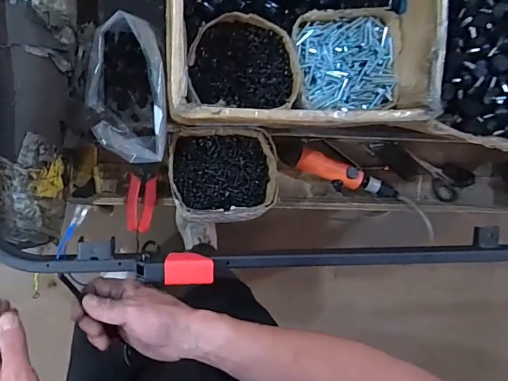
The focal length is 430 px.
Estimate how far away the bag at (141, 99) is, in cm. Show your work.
Edges: (123, 11), (130, 164)
Actual size across the view ≈ 23.0 cm
Apparent size = sqrt((130 - 123)^2 + (164 - 11)^2) = 153 px
Depth = focal length * actual size / apparent size = 430 * 23.0 / 153 = 64.6 cm
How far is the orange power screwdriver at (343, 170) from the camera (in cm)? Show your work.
Edges: (275, 145), (397, 199)
Actual size across the view ≈ 23.2 cm
Apparent size = sqrt((397 - 275)^2 + (199 - 145)^2) = 133 px
Depth = focal length * actual size / apparent size = 430 * 23.2 / 133 = 75.0 cm
